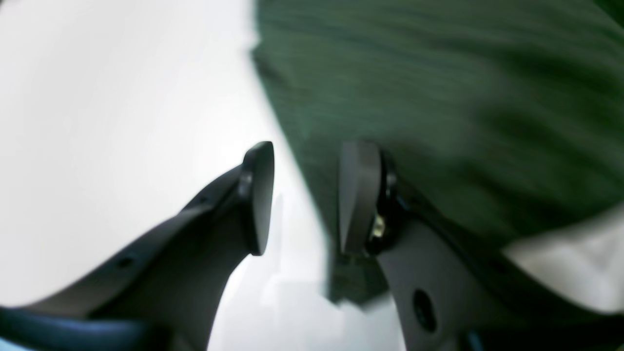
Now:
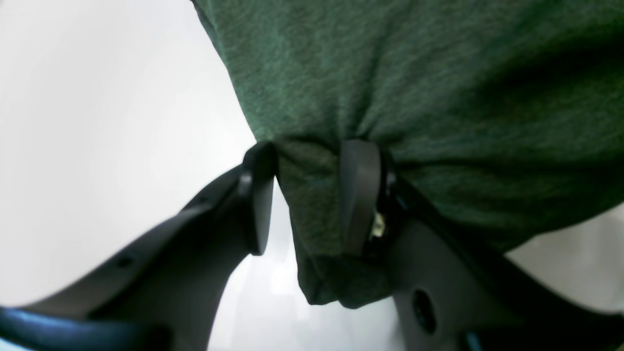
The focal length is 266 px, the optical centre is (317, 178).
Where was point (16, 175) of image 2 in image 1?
[41, 165]
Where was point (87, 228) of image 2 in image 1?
[107, 223]
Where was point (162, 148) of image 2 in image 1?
[191, 166]
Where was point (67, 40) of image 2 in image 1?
[117, 58]
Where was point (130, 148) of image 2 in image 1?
[162, 160]
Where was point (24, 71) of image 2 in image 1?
[68, 74]
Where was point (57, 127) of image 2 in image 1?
[94, 130]
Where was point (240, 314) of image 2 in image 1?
[237, 312]
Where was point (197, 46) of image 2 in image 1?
[235, 90]
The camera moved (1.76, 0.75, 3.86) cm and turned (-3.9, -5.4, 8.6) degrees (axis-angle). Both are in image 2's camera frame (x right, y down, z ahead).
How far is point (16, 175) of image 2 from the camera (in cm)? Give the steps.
In image 1: (41, 165)
Lens distortion: too large to triangulate
Depth by eye ≈ 18.1 cm
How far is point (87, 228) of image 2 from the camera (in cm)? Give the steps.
In image 1: (107, 223)
Lens distortion: small
Without the rotation = (107, 223) rotated by (3.9, 5.4, -8.6) degrees = (154, 229)
Shift in x = 154 - 87 = 67 px
Pixels from centre = 154 - 317 = -163 px
Depth = (focal length * move right - pixels from centre * move ahead) / shift = (266 * 1.76 - (-163) * 3.86) / 67 = (468.16 - (-629.18)) / 67 = 1097.34 / 67 = 16.4 cm
